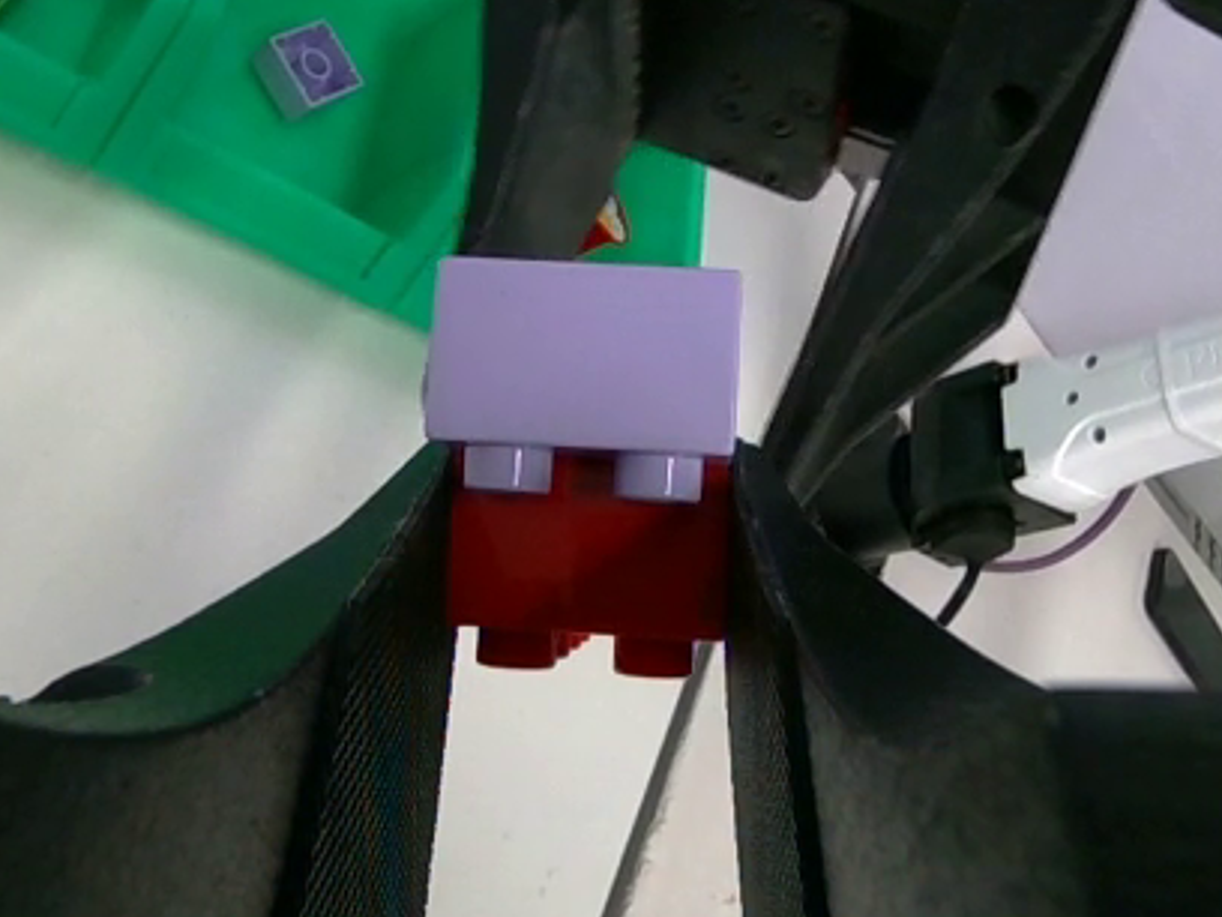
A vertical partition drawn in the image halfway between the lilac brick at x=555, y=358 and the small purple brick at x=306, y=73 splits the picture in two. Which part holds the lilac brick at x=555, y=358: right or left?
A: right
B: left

A: right

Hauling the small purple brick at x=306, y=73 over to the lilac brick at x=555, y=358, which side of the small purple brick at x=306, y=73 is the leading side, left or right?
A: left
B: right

B: right

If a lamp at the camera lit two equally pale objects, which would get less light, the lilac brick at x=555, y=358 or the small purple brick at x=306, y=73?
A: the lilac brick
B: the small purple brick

B: the small purple brick

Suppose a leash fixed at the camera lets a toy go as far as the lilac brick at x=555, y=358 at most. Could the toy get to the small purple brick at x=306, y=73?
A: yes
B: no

B: no

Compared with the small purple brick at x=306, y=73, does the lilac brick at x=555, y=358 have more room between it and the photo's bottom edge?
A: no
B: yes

A: no

